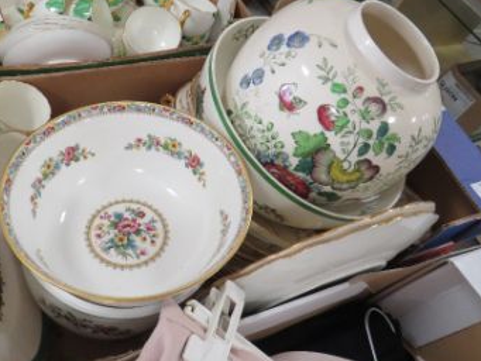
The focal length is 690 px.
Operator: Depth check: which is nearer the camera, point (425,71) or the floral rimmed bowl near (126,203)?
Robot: Closer: point (425,71)
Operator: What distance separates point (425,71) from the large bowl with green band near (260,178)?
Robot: They're about 173 mm apart.
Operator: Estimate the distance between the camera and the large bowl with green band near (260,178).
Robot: It's 625 mm away.
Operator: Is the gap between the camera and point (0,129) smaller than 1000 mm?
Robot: yes
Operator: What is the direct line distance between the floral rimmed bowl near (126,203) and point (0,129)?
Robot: About 149 mm apart.
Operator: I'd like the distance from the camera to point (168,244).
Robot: 691 mm, roughly.
